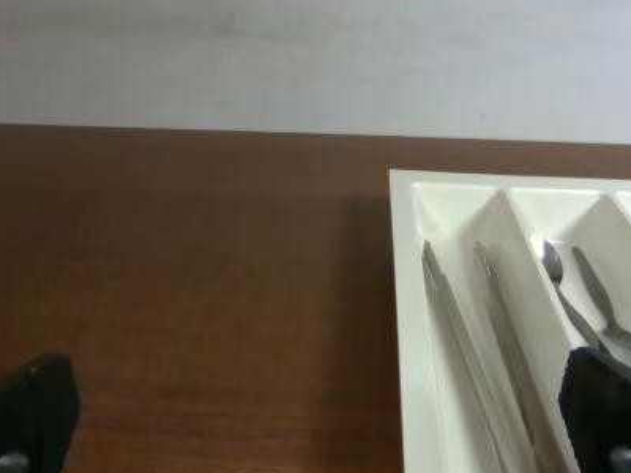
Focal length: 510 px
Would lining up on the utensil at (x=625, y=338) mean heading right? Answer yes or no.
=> yes
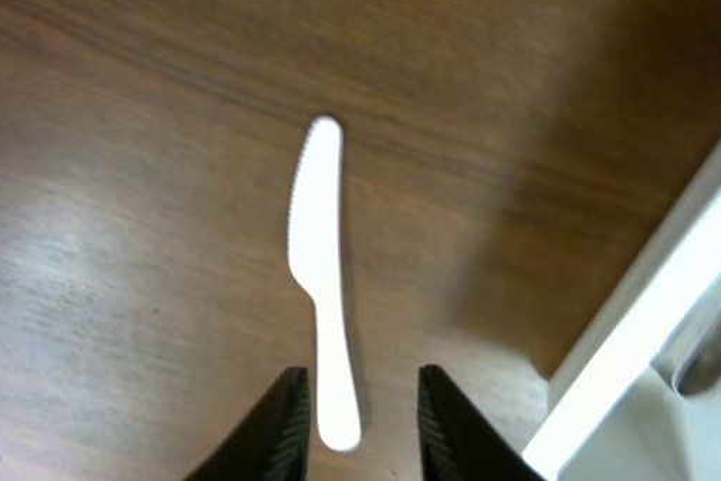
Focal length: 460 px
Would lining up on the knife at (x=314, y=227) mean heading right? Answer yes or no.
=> no
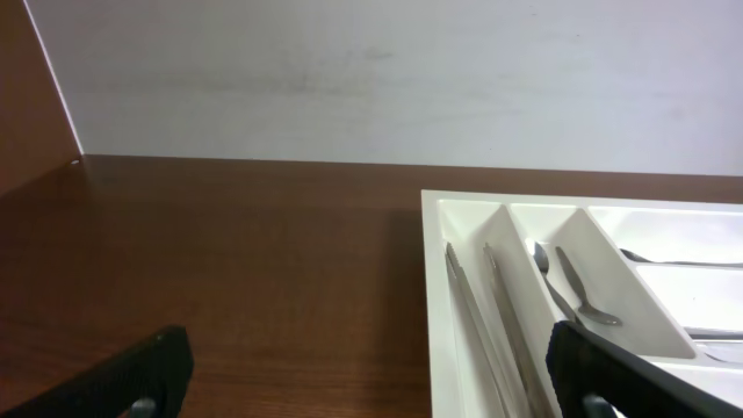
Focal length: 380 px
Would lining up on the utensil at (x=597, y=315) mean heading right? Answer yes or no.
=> yes
